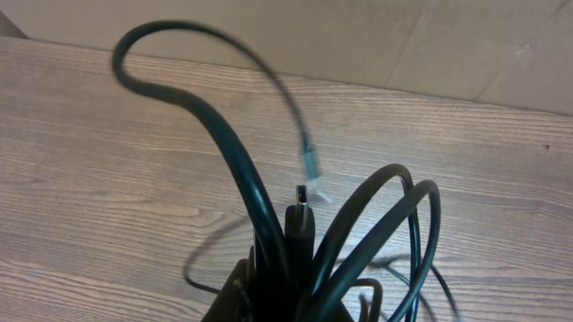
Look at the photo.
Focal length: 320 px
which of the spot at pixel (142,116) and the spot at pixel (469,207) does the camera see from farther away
spot at pixel (142,116)
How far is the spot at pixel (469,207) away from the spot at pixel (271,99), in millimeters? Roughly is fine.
345
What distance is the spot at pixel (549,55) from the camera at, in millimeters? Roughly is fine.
418
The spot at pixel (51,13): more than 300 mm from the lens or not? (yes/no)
yes
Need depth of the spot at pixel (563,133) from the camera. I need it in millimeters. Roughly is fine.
499
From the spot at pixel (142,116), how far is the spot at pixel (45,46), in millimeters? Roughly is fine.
261
